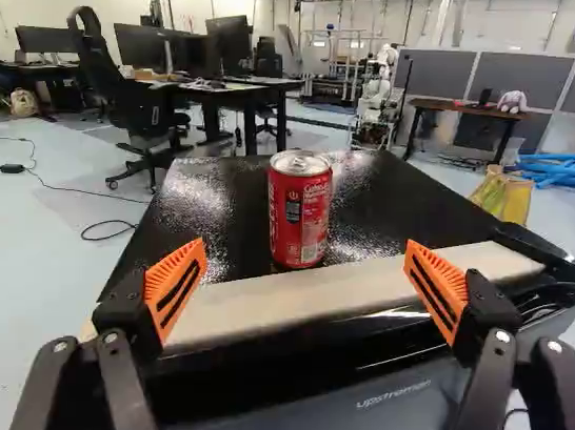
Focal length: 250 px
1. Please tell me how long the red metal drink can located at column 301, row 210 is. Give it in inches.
About 4.6 inches.
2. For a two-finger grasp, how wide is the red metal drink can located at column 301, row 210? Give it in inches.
About 2.2 inches.
